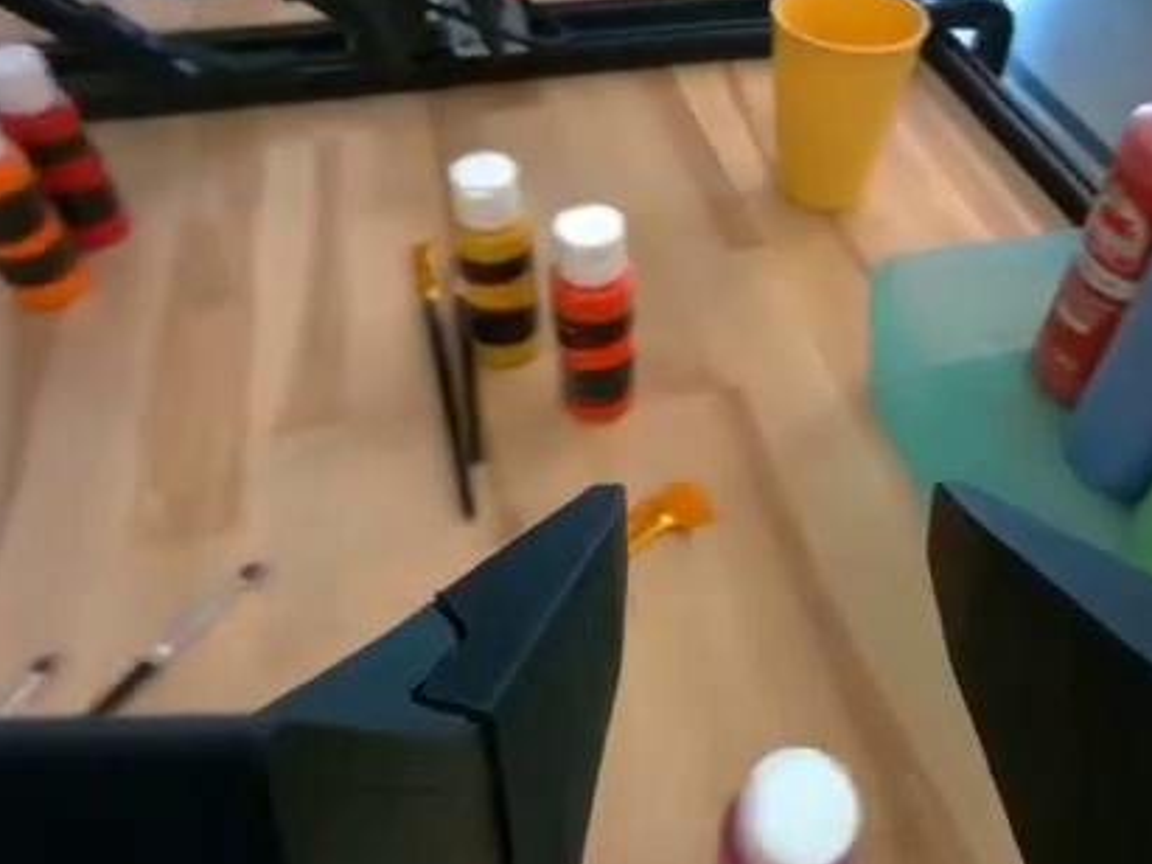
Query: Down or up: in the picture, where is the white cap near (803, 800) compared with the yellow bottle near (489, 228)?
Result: down
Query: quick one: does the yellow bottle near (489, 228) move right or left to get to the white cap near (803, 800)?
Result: right
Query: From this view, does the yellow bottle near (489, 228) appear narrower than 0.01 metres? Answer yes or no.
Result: no
